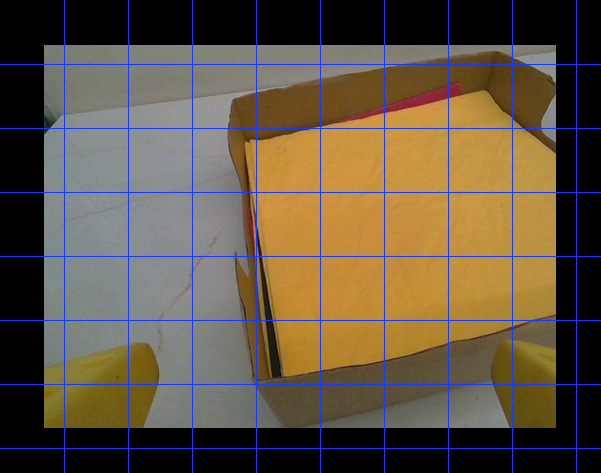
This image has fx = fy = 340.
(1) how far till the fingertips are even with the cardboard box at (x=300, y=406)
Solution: The forward offset of the cardboard box at (x=300, y=406) from the gripper's fingertips along the gripper's pointing direction is 1.4 cm.
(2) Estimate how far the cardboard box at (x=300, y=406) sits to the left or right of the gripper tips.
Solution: The left/right displacement of the cardboard box at (x=300, y=406) relative to the tool tip is 0.8 cm left.
